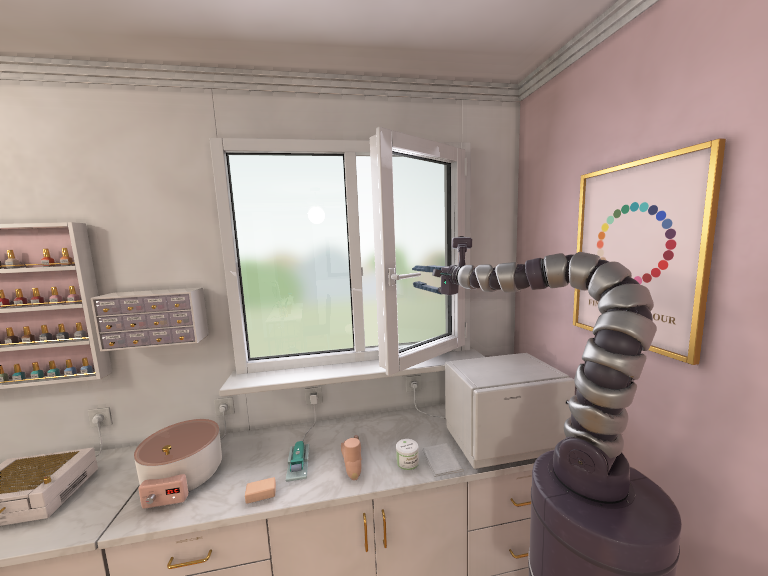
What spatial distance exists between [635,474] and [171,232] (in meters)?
1.806

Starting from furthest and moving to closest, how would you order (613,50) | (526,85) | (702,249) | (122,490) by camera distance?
1. (526,85)
2. (122,490)
3. (613,50)
4. (702,249)

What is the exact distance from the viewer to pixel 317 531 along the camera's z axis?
1126 millimetres

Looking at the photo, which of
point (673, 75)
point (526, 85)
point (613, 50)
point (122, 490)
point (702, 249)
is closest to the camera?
point (702, 249)

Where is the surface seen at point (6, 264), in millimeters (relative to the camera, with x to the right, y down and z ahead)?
(-1476, -92, 1214)

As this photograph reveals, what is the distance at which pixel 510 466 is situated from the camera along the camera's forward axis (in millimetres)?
1223

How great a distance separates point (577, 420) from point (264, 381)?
1.144 metres

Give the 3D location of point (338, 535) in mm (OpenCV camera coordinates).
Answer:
(-168, 912, 1144)

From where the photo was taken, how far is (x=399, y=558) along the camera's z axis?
1.206m

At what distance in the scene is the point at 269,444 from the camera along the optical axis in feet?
4.643

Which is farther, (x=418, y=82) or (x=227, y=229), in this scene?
(x=418, y=82)

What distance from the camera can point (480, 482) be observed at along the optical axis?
4.019 ft

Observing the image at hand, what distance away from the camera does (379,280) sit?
1.237m

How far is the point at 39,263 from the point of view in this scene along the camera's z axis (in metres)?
1.270

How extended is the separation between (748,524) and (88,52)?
2497 millimetres

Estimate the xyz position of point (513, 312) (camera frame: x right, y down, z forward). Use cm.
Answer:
(71.3, 13.5, 171.0)

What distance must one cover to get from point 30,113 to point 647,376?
7.991 ft

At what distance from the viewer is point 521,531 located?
4.254 ft

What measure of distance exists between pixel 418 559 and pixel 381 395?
0.668 m

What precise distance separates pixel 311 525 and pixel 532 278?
1.140m

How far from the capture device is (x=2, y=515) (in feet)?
3.383

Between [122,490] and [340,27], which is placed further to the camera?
[122,490]
